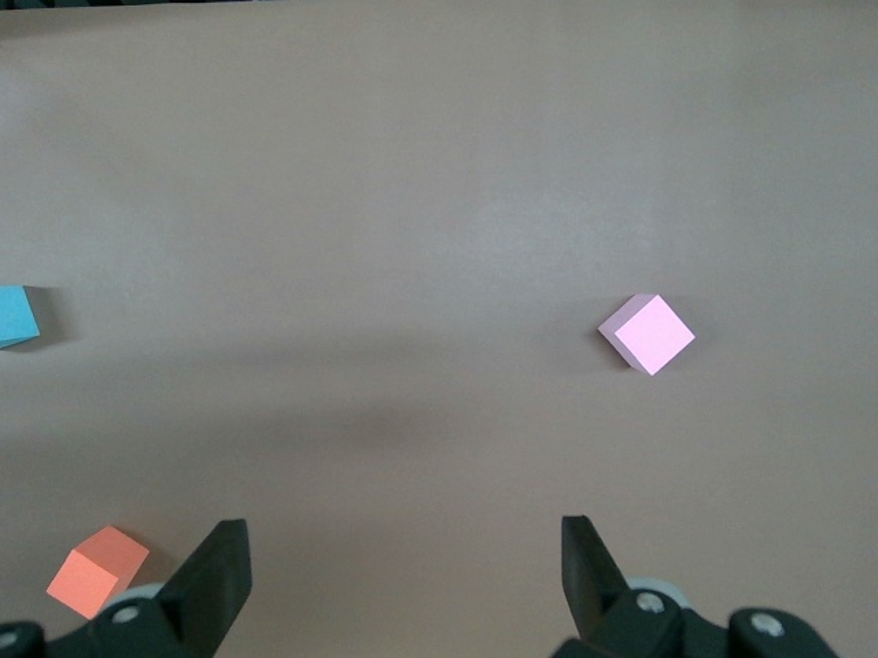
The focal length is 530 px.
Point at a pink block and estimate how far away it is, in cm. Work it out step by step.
Location: (645, 329)
Opposite edges: (623, 306), (670, 359)
Span in pixels = √((670 - 623)² + (359 - 306)²) = 71 px
True span ≈ 7.2 cm
Distance from the camera = focal length × true span / span in pixels = 530 × 7.2 / 71 = 53.7 cm
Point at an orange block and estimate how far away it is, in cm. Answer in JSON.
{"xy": [99, 569], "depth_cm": 57.3}
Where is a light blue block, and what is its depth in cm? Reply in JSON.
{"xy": [19, 328], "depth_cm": 58.3}
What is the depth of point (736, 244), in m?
0.585
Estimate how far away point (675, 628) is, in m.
0.097
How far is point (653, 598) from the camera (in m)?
0.104
